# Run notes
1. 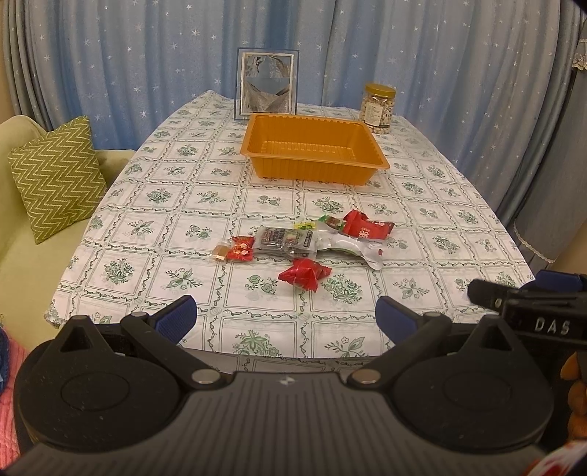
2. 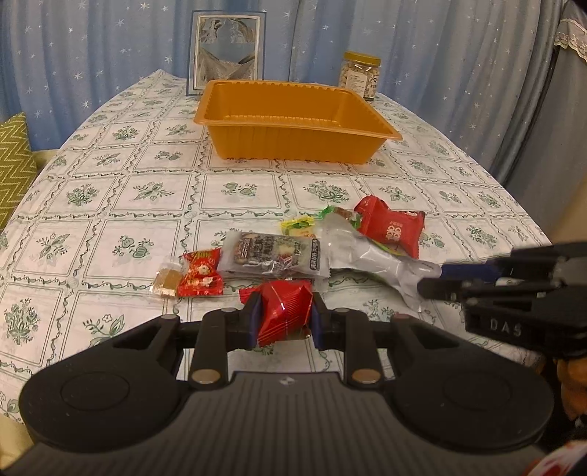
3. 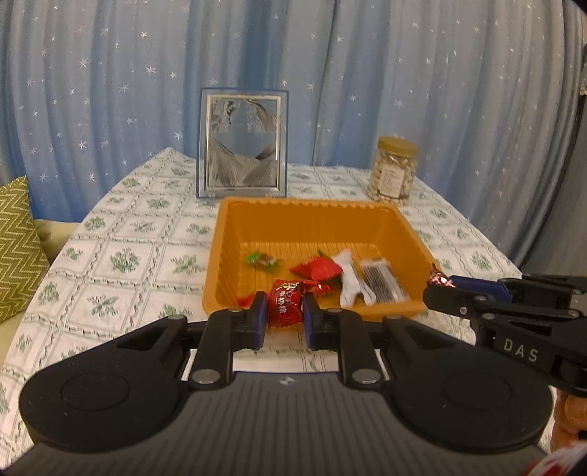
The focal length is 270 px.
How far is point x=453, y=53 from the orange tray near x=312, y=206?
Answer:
83.1 centimetres
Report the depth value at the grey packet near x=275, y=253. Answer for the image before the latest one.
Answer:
20.8 centimetres
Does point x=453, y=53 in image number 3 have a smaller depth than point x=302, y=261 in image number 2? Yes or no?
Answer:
No
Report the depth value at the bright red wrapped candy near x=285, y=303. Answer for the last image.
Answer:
14.4 centimetres
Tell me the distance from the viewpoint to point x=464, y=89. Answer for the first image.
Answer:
85.9 centimetres
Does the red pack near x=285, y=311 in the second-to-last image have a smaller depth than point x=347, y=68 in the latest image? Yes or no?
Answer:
Yes
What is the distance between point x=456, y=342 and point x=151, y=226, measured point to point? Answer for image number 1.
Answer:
42.2 centimetres
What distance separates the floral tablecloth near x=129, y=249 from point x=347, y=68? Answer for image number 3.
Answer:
69.2 centimetres
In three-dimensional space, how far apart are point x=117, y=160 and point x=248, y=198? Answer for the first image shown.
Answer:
80.8 centimetres
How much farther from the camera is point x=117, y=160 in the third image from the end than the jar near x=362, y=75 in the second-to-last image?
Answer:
35.9 centimetres
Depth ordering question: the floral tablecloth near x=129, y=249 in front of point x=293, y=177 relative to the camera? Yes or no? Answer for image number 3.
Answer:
Yes
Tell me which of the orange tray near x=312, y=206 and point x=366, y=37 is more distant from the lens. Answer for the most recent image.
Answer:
Point x=366, y=37
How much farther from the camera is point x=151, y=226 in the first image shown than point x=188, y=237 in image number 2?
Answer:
15.6 centimetres
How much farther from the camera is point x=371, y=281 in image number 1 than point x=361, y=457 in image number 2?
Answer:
31.6 centimetres
